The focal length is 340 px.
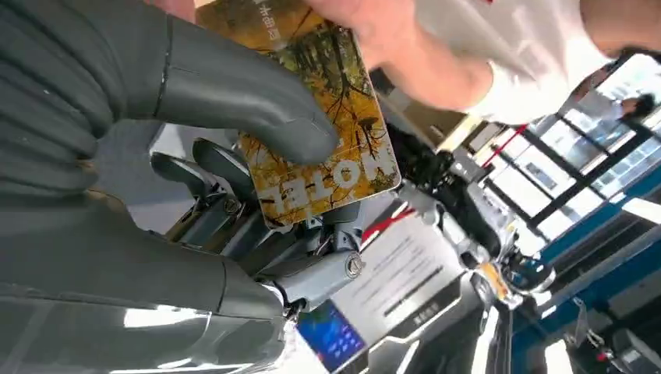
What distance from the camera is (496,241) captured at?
159.4cm

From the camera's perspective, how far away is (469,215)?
1648 millimetres

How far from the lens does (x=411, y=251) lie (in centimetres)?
621.7

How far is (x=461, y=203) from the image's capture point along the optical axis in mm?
1686

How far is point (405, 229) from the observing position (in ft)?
20.589

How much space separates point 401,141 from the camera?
2.010 meters

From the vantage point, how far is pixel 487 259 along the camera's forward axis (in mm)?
1558

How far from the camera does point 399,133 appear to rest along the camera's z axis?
6.676ft

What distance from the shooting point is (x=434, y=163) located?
1.815 m
